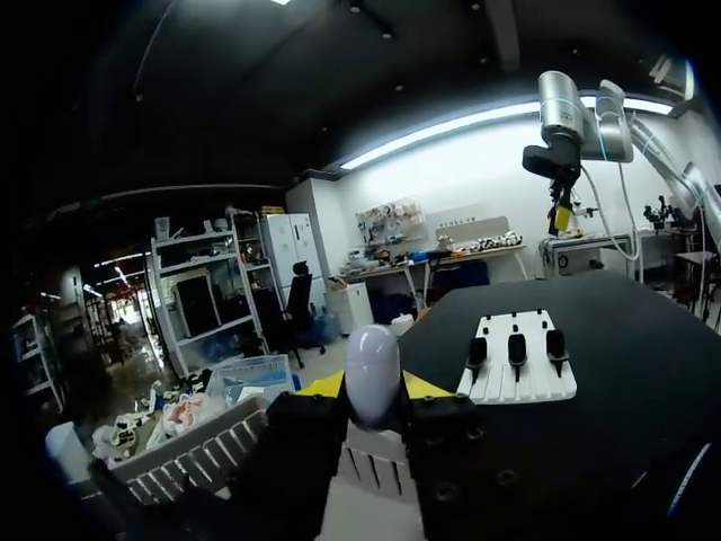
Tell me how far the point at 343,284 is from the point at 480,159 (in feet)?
8.497

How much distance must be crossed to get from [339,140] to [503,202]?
2757 mm

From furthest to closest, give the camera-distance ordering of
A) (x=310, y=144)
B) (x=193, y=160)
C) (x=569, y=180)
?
1. (x=310, y=144)
2. (x=193, y=160)
3. (x=569, y=180)

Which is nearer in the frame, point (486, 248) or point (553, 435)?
point (553, 435)

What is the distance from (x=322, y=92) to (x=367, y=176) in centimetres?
169.4

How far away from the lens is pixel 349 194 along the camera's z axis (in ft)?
13.349

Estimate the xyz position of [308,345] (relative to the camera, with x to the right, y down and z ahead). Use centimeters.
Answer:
(-83.4, 74.7, 273.1)

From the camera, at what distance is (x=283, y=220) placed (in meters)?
3.265

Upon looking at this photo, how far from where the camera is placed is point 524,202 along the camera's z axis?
2.590 m

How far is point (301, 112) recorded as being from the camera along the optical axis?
266.5 centimetres

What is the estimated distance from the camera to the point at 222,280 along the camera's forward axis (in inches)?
113.06

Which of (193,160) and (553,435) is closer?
(553,435)

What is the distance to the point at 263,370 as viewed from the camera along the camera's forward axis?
0.649m

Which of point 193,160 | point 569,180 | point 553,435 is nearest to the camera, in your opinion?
point 553,435

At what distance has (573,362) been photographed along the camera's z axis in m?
0.239

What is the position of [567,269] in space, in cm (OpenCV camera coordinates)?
(243.4, -17.6, 232.6)

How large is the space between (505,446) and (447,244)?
328.2 cm

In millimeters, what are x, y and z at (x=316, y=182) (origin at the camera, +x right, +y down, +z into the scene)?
(-1057, -1761, 3763)

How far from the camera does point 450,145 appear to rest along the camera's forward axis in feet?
9.765

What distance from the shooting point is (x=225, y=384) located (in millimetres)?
605

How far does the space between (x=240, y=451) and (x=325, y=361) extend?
7.737 ft

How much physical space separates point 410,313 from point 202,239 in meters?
2.767

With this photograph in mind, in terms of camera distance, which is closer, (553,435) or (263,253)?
(553,435)
